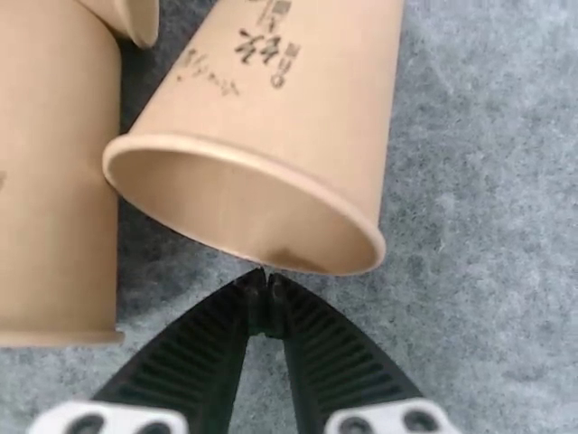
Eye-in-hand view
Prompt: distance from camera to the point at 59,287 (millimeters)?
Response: 87 millimeters.

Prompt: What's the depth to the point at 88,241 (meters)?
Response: 0.097 meters.

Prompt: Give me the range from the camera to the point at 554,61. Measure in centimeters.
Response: 16.9 centimeters.

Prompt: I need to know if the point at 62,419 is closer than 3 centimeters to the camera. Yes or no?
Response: No.

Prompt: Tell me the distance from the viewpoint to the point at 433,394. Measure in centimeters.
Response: 14.4 centimeters.

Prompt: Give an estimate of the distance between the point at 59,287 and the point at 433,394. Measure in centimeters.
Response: 12.3 centimeters.

